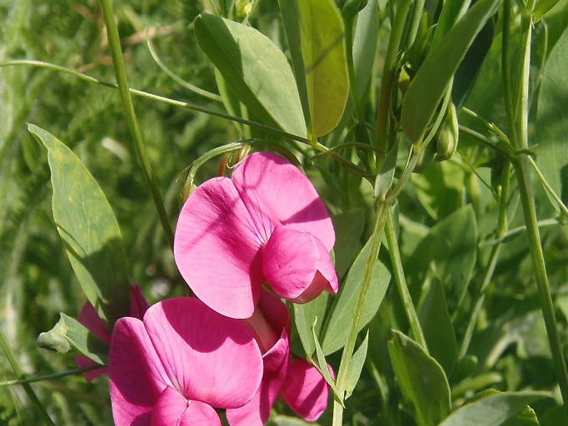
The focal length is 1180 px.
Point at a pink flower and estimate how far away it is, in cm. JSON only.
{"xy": [255, 237], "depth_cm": 15.1}
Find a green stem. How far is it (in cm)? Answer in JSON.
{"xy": [402, 281], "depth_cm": 15.2}
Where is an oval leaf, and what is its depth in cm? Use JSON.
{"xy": [87, 230], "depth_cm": 16.1}
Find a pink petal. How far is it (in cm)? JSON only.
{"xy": [219, 249], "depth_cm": 14.8}
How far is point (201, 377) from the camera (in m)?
0.150
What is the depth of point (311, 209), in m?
0.151
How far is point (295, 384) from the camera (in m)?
0.155
